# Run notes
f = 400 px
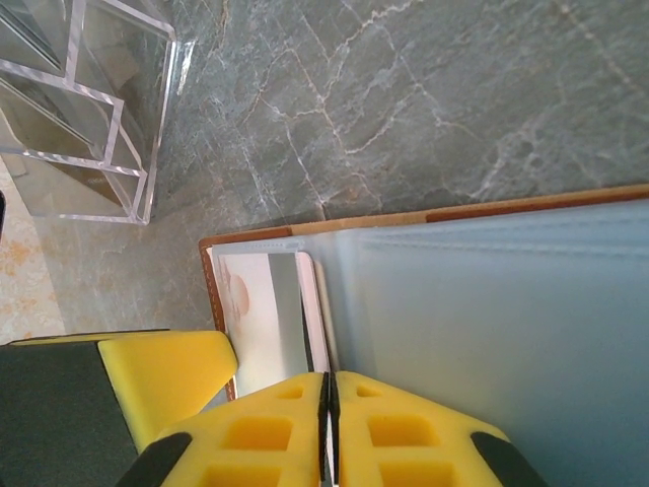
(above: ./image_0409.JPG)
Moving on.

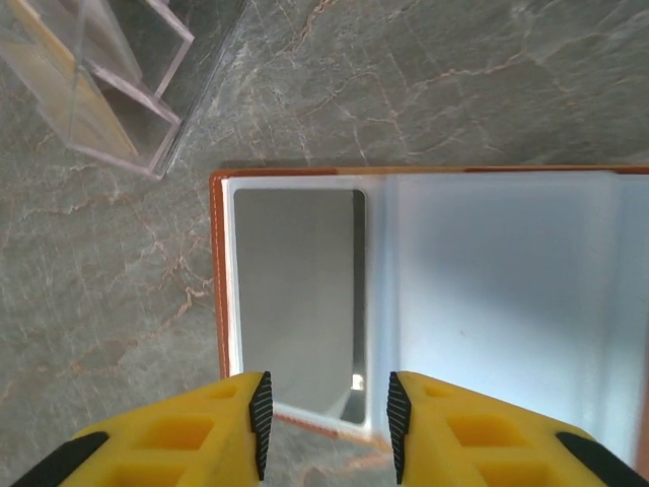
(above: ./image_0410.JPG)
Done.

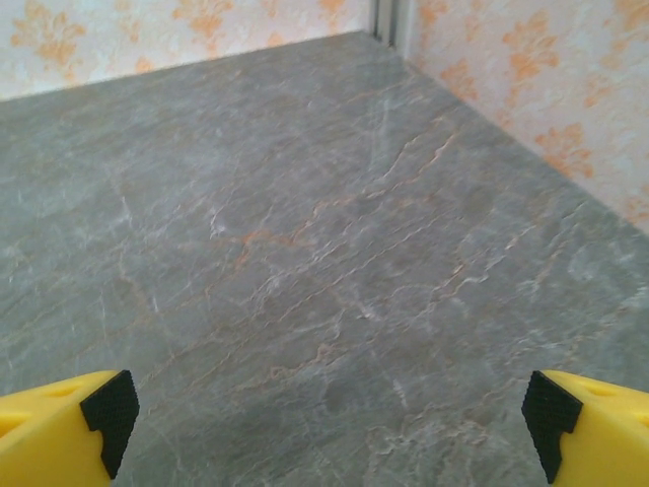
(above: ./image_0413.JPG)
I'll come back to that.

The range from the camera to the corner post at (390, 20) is 45.6 cm.
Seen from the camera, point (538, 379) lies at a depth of 8.7 cm.
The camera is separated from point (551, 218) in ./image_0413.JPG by 23.5 cm.
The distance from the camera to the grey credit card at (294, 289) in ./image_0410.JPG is 15.1 cm.
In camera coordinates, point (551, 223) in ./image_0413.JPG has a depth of 23.2 cm.
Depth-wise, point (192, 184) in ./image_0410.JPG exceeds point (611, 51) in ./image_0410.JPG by 7.5 cm.
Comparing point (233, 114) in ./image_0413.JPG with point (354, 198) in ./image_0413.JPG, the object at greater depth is point (233, 114) in ./image_0413.JPG.
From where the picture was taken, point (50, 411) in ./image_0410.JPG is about 27.3 cm away.
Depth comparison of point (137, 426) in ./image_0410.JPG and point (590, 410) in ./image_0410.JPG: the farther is point (590, 410) in ./image_0410.JPG.
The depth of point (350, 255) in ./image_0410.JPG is 13.6 cm.
